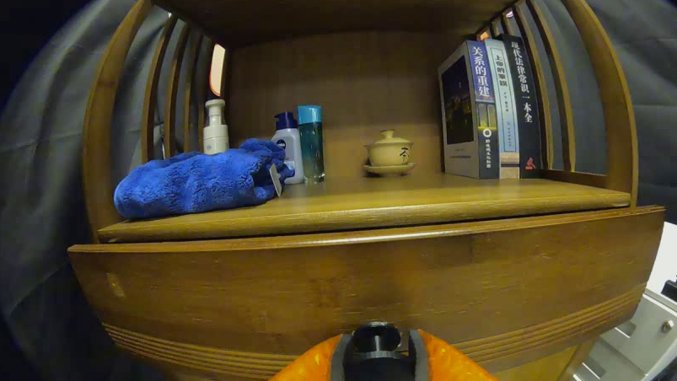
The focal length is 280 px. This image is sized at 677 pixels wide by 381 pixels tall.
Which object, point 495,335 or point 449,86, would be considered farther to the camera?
point 449,86

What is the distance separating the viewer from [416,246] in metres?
0.14

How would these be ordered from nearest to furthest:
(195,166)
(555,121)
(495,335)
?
(495,335) < (195,166) < (555,121)

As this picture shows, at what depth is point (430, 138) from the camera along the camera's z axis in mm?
547

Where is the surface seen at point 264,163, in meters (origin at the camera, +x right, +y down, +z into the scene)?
(-0.075, -0.033, 0.270)

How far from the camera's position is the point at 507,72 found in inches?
12.88

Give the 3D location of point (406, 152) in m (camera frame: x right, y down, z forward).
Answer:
(0.118, -0.078, 0.475)

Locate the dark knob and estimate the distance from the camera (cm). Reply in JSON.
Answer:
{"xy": [376, 358], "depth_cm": 9.8}

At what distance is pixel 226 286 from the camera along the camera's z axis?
0.14 m

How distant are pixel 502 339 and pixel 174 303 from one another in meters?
0.23

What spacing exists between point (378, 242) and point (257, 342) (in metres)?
0.11

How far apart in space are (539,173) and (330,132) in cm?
39.9

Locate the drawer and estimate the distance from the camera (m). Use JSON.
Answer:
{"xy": [365, 284], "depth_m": 0.138}

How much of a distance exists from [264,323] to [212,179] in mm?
142

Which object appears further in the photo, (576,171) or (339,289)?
(576,171)

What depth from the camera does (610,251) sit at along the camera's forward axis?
5.08 inches

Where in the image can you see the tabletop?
(373,209)

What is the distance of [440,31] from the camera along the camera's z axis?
51.6 centimetres

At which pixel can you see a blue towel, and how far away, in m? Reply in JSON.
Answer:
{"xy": [201, 181], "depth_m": 0.222}

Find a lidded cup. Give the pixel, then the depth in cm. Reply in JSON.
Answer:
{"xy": [389, 150], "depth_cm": 47.0}

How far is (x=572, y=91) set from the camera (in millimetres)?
256

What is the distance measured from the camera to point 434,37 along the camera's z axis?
522 mm
